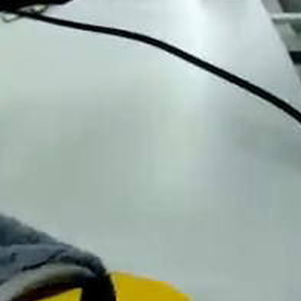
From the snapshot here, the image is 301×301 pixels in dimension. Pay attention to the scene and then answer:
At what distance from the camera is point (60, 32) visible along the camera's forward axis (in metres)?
0.60

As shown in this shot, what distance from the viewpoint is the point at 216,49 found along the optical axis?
358mm

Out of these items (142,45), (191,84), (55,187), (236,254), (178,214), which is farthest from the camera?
(142,45)

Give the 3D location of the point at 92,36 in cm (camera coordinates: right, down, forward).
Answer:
(-9.4, -19.3, 51.6)

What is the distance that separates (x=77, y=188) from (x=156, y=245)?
67mm

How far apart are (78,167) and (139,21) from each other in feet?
1.36

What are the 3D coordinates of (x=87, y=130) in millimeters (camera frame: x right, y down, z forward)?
(-48, -15, 248)

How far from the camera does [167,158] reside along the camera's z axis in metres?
0.20

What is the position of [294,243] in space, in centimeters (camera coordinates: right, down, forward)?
(6.7, 4.2, 13.3)

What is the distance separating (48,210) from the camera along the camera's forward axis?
177mm

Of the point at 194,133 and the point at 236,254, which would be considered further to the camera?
the point at 194,133

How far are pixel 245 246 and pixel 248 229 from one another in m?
0.01

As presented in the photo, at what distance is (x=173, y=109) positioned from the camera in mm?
254

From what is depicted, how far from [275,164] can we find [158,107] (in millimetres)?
113

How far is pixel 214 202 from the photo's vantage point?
0.17 metres

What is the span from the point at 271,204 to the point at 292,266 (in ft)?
0.13

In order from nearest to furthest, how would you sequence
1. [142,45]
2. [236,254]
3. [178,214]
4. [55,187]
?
[236,254], [178,214], [55,187], [142,45]

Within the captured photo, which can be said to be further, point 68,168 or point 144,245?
point 68,168

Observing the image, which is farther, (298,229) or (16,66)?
(16,66)

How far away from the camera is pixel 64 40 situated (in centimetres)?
53.1

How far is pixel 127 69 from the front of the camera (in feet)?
1.14

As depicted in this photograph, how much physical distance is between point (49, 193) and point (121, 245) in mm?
65

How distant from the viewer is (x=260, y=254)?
13.3 centimetres
